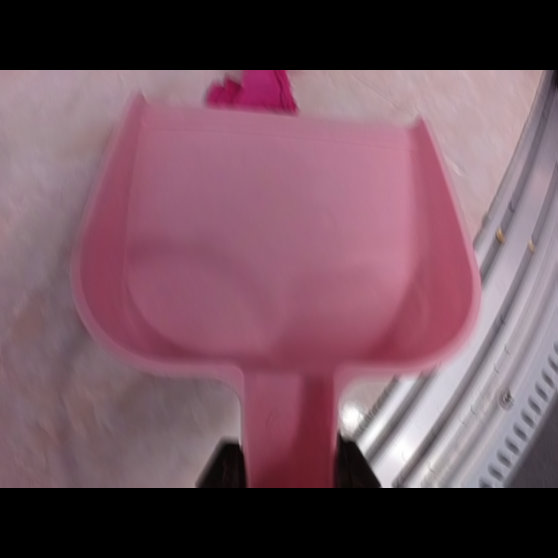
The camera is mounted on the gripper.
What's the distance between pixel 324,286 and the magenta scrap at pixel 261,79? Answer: about 120 millimeters
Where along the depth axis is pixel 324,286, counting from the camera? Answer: about 136 millimeters
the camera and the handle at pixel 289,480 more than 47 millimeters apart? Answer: yep
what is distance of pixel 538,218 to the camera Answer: about 207 millimeters
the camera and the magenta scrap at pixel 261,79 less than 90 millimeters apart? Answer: nope
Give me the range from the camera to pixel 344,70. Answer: about 196 millimeters
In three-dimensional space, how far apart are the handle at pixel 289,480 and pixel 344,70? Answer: about 221 millimeters
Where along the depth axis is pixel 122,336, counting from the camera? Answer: about 104 millimeters
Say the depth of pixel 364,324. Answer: about 134 millimeters
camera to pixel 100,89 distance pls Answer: about 176 millimeters
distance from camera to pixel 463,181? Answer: about 200 millimeters
